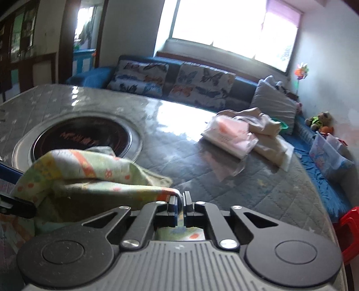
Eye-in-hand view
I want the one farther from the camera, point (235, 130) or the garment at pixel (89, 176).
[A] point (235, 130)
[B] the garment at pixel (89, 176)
A
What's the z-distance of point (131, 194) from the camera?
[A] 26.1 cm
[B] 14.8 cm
B
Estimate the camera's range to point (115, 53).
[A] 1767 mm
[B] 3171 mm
A
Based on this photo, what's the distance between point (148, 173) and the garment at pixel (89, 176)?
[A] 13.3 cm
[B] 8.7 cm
A
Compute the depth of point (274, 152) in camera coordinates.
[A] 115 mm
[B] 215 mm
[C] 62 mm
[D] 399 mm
D
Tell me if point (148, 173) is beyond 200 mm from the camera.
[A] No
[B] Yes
B
